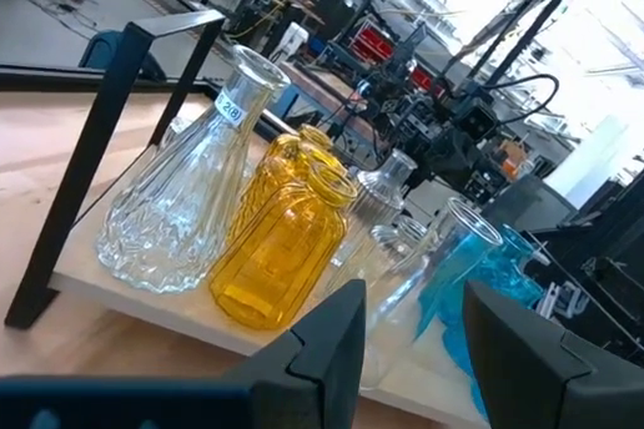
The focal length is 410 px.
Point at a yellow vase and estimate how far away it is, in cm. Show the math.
Pixel: (271, 266)
Endpoints: (234, 319), (338, 171)
Size in the image = √((338 - 234)² + (319 - 171)²) = 181 px
Actual size ≈ 12.0 cm
Depth = focal length · actual size / size in the image = 410 · 12.0 / 181 = 27.2 cm
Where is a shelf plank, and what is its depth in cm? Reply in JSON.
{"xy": [423, 388], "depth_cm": 33.9}
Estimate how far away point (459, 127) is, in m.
0.586
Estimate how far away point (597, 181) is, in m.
3.792
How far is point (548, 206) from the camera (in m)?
2.872
